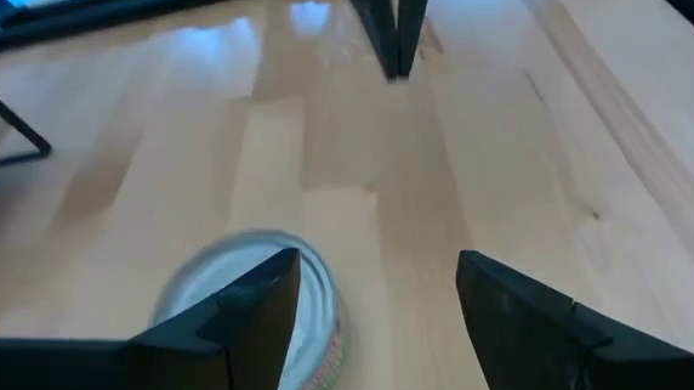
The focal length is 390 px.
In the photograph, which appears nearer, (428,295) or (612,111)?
(428,295)

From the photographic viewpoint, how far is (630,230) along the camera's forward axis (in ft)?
0.627

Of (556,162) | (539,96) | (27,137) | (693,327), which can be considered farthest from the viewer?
(27,137)

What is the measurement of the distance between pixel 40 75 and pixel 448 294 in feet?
1.575

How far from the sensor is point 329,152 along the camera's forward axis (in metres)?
0.265

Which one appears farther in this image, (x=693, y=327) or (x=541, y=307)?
(x=693, y=327)

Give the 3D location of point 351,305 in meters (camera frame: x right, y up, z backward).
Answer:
(0.002, -0.055, -0.194)

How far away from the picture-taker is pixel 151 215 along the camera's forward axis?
0.260 meters

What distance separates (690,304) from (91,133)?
416 mm

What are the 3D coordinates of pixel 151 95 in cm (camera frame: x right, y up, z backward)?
(-17.8, 9.0, -35.5)

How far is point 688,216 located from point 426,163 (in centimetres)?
13.2

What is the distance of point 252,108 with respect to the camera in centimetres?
31.2

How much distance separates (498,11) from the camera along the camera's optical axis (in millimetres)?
332

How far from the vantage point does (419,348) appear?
0.175 meters

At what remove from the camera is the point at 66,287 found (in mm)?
236

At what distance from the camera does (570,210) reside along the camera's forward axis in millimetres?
204

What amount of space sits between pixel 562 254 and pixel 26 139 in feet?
1.406
